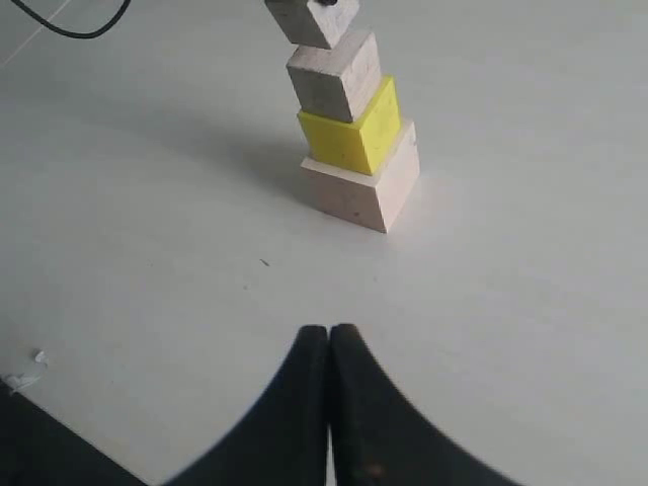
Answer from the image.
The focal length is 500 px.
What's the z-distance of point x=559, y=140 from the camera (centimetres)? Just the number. 50.4
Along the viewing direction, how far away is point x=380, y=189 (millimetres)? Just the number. 440
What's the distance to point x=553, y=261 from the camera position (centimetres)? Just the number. 43.9
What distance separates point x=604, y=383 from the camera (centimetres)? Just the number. 38.1
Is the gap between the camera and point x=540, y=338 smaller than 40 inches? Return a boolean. true
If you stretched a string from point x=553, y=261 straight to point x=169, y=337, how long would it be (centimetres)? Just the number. 36.3
